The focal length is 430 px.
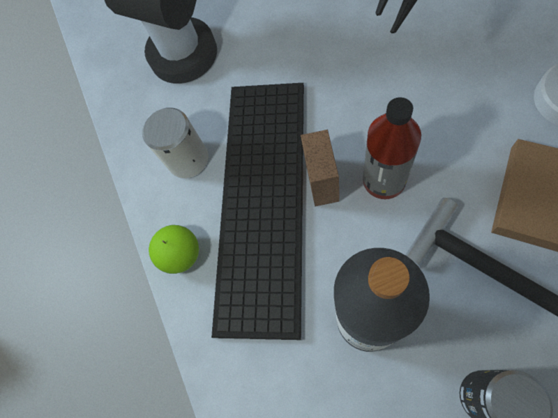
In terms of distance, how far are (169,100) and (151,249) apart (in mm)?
308

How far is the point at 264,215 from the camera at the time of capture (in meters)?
0.68

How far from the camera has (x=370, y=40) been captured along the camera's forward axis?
2.589ft

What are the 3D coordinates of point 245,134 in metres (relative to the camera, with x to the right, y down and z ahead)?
(-0.056, -0.126, 0.739)

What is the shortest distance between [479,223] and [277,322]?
33.4 cm

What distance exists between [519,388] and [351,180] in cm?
36.3

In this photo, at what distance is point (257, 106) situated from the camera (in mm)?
757

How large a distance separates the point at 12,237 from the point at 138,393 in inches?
26.88

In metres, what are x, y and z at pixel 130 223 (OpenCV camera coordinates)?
(-0.248, 0.025, 0.727)

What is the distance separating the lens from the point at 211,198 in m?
0.72

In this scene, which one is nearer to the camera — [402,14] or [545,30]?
[402,14]

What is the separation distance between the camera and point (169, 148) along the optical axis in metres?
0.64

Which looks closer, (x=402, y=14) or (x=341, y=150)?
(x=402, y=14)

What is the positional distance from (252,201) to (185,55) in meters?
0.31

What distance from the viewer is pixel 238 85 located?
31.29 inches

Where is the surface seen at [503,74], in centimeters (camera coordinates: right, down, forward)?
(37.6, -22.6, 72.9)

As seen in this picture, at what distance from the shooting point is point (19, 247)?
4.674 feet

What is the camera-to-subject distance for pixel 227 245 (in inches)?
26.48

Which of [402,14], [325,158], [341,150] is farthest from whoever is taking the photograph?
[341,150]

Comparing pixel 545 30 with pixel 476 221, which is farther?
pixel 545 30

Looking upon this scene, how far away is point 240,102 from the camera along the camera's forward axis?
29.94 inches

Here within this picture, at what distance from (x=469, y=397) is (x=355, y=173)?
1.156ft

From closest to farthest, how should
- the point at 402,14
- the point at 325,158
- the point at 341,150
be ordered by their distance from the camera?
1. the point at 402,14
2. the point at 325,158
3. the point at 341,150
